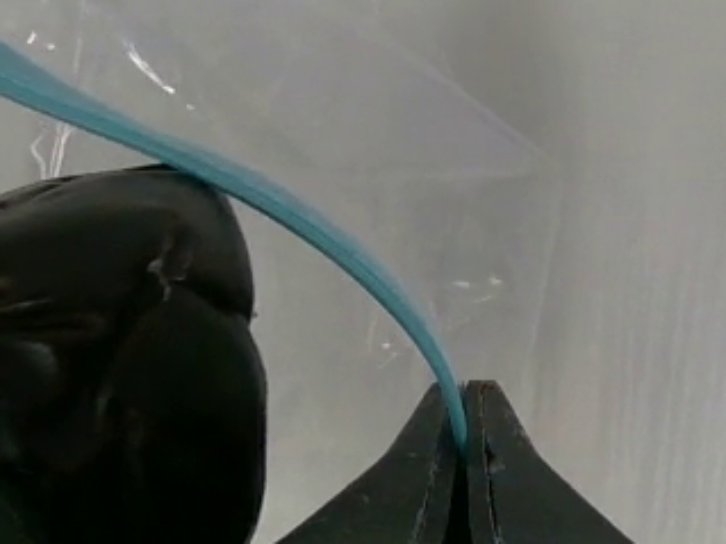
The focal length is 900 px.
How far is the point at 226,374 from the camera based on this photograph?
0.321 ft

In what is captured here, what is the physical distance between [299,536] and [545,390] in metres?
0.184

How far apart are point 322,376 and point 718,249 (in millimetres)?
127

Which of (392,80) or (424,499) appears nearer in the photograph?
(424,499)

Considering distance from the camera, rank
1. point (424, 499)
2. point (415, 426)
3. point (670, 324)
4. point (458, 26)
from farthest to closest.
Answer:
1. point (458, 26)
2. point (670, 324)
3. point (415, 426)
4. point (424, 499)

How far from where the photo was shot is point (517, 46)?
26.6 centimetres

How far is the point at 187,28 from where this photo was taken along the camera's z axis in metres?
0.300

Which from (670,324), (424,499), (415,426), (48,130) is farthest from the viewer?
(48,130)

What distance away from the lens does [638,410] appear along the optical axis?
0.251 metres

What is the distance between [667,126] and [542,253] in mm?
52

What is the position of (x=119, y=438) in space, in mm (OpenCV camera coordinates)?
(-23, 16, 88)

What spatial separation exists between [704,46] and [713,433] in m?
0.112

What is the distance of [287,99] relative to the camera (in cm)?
28.8

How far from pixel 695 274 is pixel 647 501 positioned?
6.7 cm

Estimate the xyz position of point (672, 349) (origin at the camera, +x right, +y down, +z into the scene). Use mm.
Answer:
(89, 22, 248)

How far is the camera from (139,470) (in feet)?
0.294

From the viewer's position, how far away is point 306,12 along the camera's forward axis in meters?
0.288

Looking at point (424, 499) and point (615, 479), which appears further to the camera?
point (615, 479)

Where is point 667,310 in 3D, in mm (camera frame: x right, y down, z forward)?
(88, 11, 249)

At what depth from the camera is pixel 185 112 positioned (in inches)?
11.67

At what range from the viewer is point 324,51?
285mm

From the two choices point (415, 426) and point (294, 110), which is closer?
point (415, 426)
